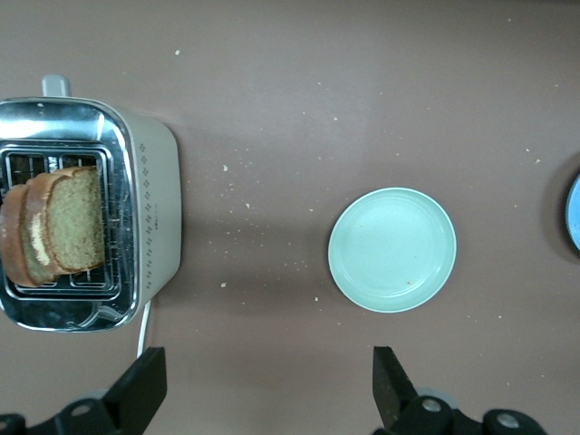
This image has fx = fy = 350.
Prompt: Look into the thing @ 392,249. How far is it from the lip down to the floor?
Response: 11 mm.

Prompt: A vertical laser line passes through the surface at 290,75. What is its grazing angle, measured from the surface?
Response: 90°.

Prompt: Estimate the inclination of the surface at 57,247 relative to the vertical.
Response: 10°.

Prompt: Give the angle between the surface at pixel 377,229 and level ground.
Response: 1°.

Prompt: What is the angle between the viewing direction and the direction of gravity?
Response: 9°.

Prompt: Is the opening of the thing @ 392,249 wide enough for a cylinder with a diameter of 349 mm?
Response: No.

